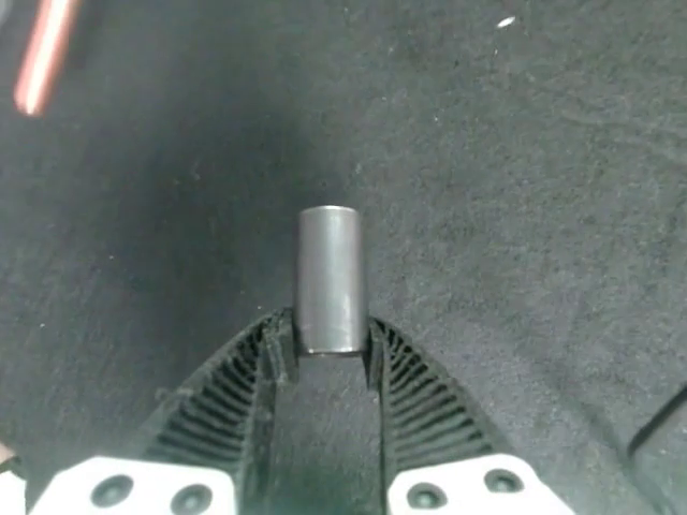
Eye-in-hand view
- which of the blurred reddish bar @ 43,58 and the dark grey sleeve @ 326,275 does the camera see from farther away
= blurred reddish bar
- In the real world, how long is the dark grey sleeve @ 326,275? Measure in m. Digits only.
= 0.039
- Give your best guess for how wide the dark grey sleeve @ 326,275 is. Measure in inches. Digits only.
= 0.7
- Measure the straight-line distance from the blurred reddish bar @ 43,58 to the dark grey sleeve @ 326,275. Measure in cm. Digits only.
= 16.5
